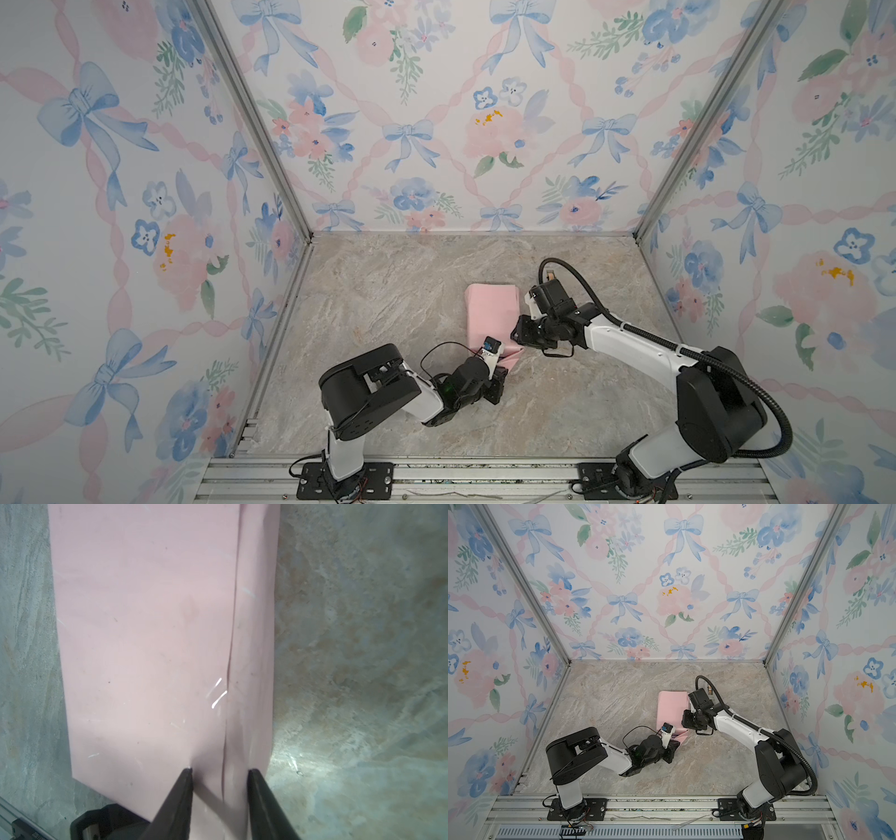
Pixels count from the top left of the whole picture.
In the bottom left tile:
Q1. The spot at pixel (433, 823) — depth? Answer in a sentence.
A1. From the viewpoint of this photo, the spot at pixel (433, 823) is 12.3 cm away.

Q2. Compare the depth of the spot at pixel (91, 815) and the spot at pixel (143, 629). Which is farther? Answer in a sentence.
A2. Measured from the camera, the farther of the spot at pixel (91, 815) and the spot at pixel (143, 629) is the spot at pixel (91, 815).

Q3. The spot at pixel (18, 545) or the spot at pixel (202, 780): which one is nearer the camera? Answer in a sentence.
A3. Looking at the spot at pixel (18, 545) and the spot at pixel (202, 780), what sits nearer the lens is the spot at pixel (202, 780).

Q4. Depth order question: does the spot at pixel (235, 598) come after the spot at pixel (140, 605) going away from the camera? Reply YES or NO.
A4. NO

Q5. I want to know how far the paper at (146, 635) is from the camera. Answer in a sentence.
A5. From where the picture was taken, the paper at (146, 635) is about 9.7 cm away.

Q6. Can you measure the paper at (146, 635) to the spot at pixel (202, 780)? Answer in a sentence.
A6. The 3D distance between the paper at (146, 635) and the spot at pixel (202, 780) comes to 7.1 cm.

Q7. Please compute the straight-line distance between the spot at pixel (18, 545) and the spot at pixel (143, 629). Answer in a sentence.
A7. The direct distance between the spot at pixel (18, 545) and the spot at pixel (143, 629) works out to 35.4 cm.

